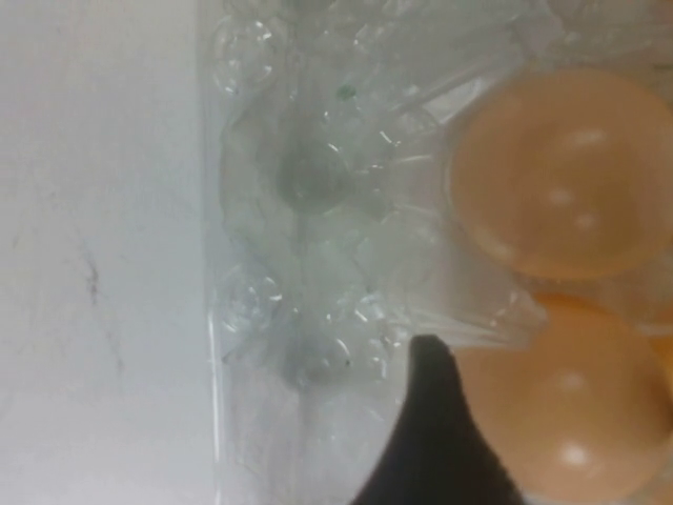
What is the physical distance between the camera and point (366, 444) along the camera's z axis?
174 millimetres

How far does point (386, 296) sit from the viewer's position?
16.6 cm

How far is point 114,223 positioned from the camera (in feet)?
0.54

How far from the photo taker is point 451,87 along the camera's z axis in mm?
157

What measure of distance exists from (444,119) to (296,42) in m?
0.04

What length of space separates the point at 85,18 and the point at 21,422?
0.339 feet

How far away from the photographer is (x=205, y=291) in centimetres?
16.7

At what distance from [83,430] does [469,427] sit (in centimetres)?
12.1

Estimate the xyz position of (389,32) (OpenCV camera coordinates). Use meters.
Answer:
(0.015, -0.057, 0.160)

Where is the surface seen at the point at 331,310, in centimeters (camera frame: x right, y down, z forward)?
(0.1, 1.4, 16.8)

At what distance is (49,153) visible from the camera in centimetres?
15.9

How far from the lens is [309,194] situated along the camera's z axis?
0.16 m

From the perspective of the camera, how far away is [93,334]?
0.541ft

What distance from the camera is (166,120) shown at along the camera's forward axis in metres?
0.16

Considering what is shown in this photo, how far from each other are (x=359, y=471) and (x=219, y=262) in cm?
6.9

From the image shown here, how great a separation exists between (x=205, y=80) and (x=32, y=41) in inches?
1.66

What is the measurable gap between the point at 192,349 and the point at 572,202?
101 millimetres

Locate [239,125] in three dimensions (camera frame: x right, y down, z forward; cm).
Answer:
(-2.3, -3.5, 16.4)
